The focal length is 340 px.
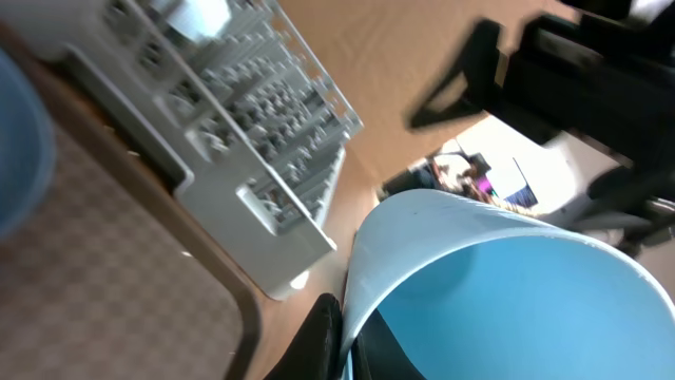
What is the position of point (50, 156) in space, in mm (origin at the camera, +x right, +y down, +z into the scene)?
(-178, -21, 207)

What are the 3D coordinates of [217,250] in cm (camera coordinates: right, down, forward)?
(-12.3, 6.0, 34.4)

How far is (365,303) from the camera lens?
0.075 metres

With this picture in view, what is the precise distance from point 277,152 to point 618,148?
441 mm

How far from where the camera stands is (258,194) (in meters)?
0.343

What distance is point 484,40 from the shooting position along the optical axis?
20.4 centimetres

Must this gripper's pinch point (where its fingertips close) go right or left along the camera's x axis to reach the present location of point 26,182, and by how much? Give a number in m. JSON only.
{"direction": "left", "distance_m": 0.179}

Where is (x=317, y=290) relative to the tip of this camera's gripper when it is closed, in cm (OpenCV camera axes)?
(-2.9, 10.3, 37.4)

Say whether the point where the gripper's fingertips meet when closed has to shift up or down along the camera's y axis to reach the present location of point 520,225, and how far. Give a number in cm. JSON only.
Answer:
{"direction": "up", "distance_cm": 2.6}

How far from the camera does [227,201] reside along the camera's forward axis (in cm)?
33.6

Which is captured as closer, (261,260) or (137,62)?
(137,62)

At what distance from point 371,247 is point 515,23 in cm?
90.6

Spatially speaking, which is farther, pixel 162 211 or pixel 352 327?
pixel 162 211

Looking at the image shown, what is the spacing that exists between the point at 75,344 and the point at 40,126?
0.451 feet

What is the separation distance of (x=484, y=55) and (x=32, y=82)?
34.1 cm

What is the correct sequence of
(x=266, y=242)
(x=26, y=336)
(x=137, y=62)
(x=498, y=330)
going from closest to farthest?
(x=498, y=330)
(x=26, y=336)
(x=137, y=62)
(x=266, y=242)

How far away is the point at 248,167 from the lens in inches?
12.59

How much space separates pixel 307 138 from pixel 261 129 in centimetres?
14.8

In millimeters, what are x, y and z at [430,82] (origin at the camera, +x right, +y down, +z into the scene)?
(234, -278, 884)

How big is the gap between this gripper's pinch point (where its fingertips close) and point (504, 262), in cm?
6.7

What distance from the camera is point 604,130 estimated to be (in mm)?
190

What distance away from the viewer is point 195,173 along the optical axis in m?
0.327

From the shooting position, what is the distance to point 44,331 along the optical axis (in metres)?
0.202

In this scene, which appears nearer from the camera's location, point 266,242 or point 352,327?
point 352,327

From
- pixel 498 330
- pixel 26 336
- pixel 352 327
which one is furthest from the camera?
pixel 26 336

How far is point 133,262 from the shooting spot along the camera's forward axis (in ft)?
0.880

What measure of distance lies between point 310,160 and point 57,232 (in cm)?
43.3
